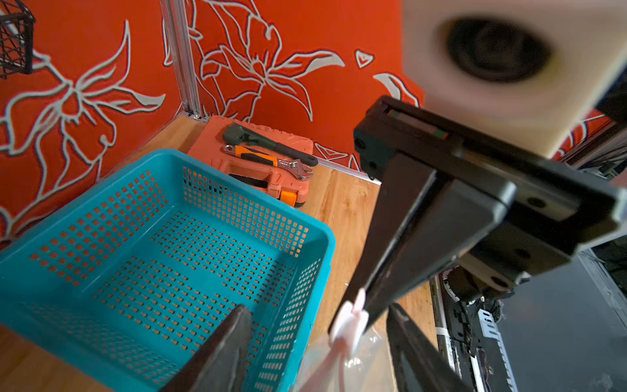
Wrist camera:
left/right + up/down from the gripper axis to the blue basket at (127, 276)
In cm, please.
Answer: The sideways and vertical offset from the gripper's axis to the blue basket at (127, 276) is 30.2 cm to the left and 18.6 cm down.
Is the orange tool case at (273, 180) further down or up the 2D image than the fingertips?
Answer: The orange tool case at (273, 180) is further up in the 2D image.
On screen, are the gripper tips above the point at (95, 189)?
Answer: No.
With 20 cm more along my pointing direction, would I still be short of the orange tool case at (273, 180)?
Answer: Yes.
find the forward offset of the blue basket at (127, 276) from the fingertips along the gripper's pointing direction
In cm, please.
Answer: Roughly 19.1 cm.
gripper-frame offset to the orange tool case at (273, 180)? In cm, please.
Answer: Using the gripper's own axes, the move from the fingertips to the orange tool case at (273, 180) is 9.5 cm to the left, 11.0 cm down and 37.1 cm forward.
